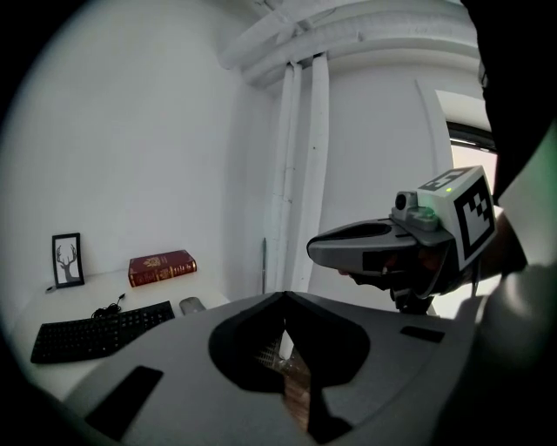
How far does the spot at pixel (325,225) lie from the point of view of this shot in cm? 67.1 centimetres
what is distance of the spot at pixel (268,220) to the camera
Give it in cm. 97.4 centimetres
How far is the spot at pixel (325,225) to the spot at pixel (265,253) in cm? 55.3 centimetres
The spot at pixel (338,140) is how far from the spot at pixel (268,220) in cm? 68.5 centimetres
